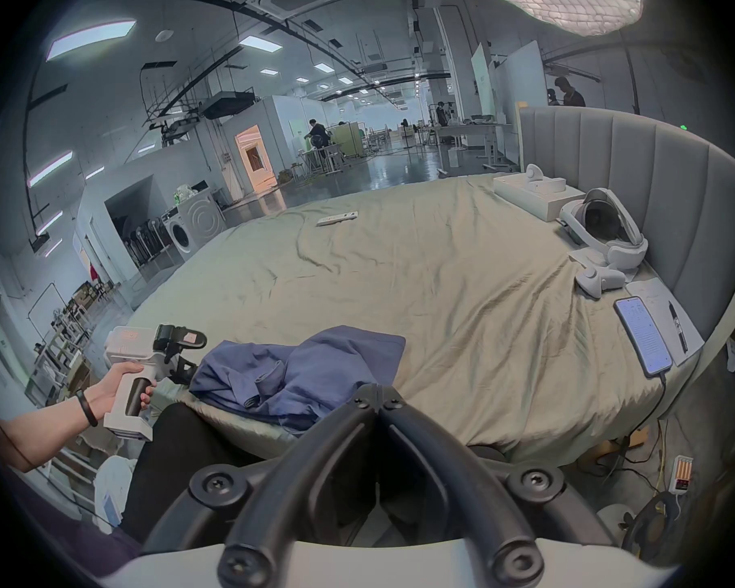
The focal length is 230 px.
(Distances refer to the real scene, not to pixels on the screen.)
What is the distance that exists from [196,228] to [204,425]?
286.9 centimetres

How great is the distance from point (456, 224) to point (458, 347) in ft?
1.385

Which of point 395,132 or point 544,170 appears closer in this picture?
point 544,170

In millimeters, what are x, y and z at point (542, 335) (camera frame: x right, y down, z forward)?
(260, 63, 277)

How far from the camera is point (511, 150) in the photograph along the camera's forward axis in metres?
2.896

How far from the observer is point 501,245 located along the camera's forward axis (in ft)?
1.567

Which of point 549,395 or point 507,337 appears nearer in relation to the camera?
point 549,395

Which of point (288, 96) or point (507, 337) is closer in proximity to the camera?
point (507, 337)

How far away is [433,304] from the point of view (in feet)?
1.287

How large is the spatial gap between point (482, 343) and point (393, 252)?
0.328 metres

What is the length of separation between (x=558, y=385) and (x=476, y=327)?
155 mm

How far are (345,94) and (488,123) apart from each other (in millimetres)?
4949

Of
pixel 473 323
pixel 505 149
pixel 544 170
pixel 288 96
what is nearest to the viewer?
pixel 473 323

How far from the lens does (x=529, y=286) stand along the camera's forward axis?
1.172ft

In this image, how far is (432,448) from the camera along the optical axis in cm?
6.0

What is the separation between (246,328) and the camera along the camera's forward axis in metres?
0.462

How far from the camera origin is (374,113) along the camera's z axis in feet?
17.471

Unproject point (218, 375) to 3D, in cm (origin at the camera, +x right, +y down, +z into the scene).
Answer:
(-24.9, 13.6, 31.8)

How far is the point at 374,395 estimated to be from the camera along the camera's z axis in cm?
9.5

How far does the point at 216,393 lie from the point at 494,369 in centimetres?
43.0

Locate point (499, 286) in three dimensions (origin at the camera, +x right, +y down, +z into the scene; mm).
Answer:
(243, -13, 381)

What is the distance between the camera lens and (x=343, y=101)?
17.005 feet

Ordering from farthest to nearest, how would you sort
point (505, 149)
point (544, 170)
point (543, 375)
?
point (505, 149) → point (544, 170) → point (543, 375)
